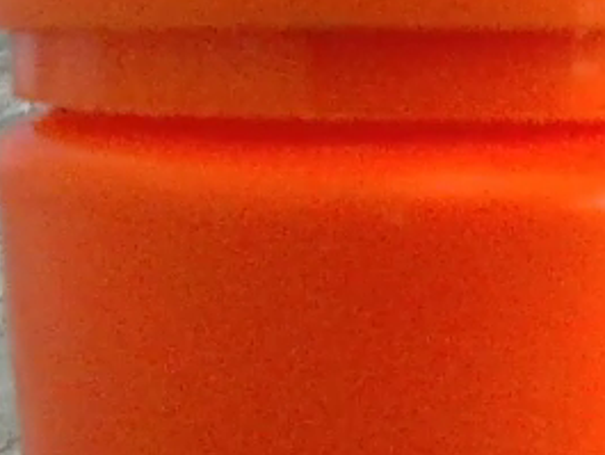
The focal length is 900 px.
Query: does the camera sit more than 80 mm from point (x=39, y=444)
Return JSON.
Result: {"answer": false}
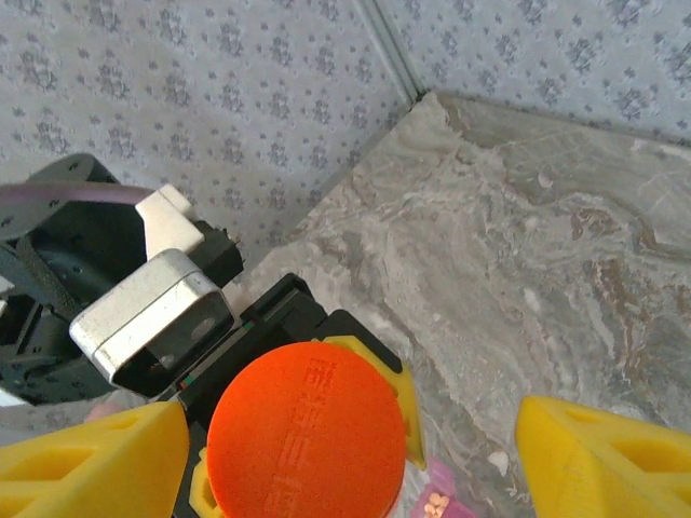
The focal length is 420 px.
Query: does the camera sit more than 400 mm from point (x=572, y=136)
Return JSON.
Result: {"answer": true}
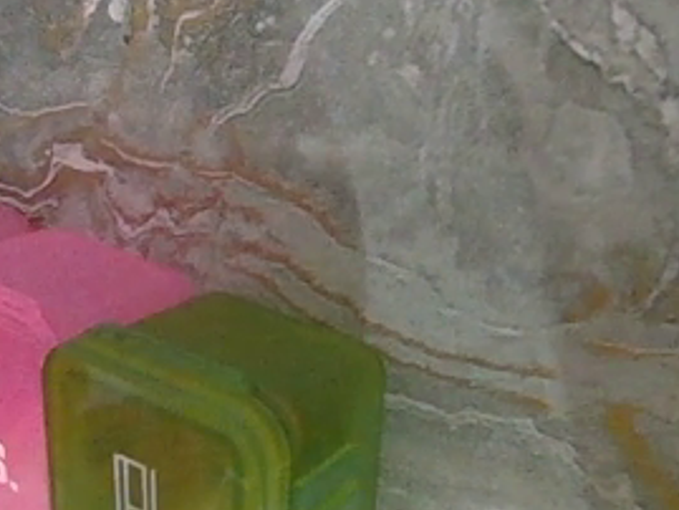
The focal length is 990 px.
Query: does the camera sit more than 310 mm from point (x=132, y=56)
Return JSON.
Result: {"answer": false}
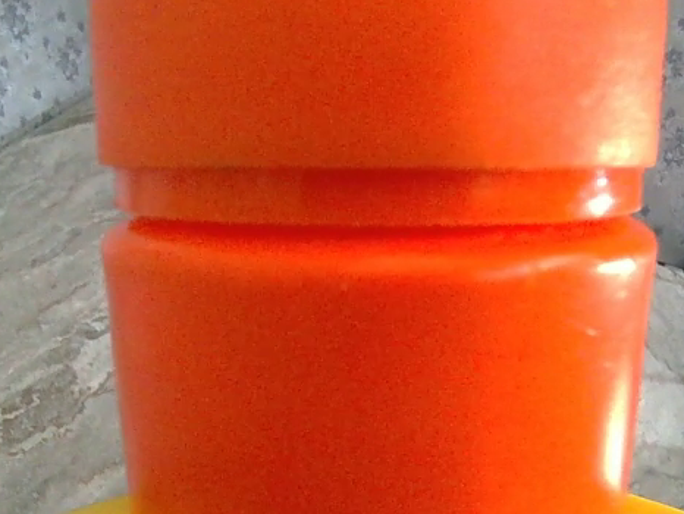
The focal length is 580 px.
Query: does the camera sit more than 240 mm from point (x=5, y=159)
Return JSON.
Result: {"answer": true}
